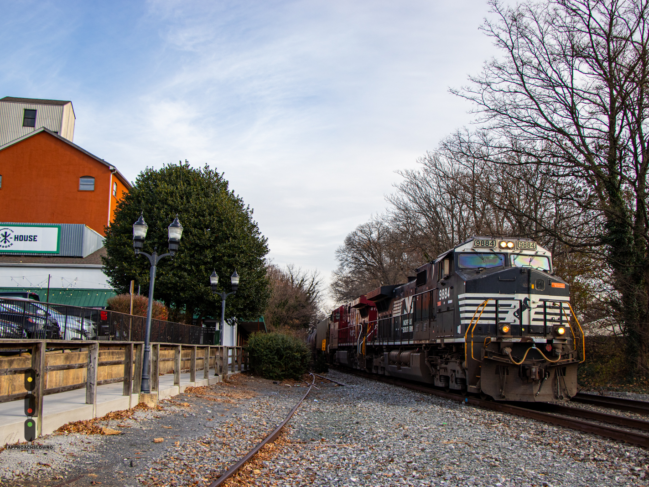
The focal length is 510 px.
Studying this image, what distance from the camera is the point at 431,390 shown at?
47.9 ft

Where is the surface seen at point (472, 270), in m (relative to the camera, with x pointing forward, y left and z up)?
(11.94, -3.49, -0.65)

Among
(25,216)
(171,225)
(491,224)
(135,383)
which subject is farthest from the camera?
(25,216)

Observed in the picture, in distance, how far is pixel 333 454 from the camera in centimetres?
703

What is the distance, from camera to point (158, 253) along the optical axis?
77.1 feet

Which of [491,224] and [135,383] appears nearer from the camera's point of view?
[135,383]

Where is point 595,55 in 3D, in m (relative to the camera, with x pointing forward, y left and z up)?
(18.17, -9.70, 6.71)

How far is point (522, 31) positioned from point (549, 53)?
130cm

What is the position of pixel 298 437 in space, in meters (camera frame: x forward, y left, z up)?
(8.39, 0.44, -3.21)

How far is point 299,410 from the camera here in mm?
11818

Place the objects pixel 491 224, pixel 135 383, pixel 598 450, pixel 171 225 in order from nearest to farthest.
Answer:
pixel 598 450
pixel 135 383
pixel 171 225
pixel 491 224

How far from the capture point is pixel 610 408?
38.1ft

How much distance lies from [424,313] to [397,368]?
3.01 meters

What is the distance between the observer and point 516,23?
62.5 ft

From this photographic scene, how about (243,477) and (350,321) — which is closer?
(243,477)

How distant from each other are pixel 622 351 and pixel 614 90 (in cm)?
932

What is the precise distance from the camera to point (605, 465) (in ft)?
21.1

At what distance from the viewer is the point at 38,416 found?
6154 millimetres

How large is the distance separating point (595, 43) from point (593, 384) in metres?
12.2

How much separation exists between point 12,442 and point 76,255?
100.0ft

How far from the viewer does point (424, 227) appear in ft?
117

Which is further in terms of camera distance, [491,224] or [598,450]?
[491,224]

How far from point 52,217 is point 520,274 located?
115 ft
